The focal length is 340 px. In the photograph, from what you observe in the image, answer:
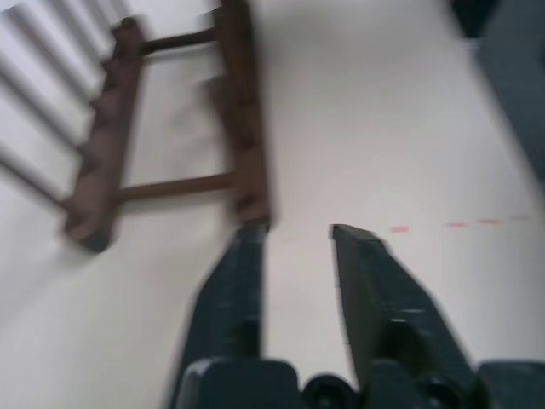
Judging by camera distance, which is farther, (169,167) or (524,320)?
(169,167)

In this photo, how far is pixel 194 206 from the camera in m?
0.187

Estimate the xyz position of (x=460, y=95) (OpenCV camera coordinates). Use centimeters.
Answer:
(11.4, -6.8, 20.2)

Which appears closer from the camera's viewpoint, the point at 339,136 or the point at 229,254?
the point at 229,254

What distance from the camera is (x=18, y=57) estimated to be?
274 mm

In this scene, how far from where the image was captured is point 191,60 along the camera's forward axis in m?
0.247

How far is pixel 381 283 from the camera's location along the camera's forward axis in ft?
0.240

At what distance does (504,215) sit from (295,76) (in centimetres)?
14.9

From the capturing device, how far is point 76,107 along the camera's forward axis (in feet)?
0.786

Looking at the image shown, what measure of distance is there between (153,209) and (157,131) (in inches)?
2.28

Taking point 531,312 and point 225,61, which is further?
point 225,61

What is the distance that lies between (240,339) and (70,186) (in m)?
0.171

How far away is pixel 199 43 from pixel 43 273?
0.191m

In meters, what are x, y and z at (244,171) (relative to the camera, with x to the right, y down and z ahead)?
(-0.015, -0.019, 0.184)

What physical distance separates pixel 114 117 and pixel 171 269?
108mm

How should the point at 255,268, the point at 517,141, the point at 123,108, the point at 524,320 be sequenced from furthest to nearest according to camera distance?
the point at 123,108 → the point at 517,141 → the point at 524,320 → the point at 255,268

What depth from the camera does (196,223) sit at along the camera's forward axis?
0.596 feet

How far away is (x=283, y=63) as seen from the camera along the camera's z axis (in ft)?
0.766

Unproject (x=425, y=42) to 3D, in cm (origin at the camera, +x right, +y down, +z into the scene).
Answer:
(10.5, -11.4, 22.8)

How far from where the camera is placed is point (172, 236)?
0.180 m

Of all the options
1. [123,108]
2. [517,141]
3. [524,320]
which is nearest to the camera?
[524,320]

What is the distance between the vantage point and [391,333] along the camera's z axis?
0.219 ft

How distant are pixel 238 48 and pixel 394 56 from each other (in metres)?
0.110
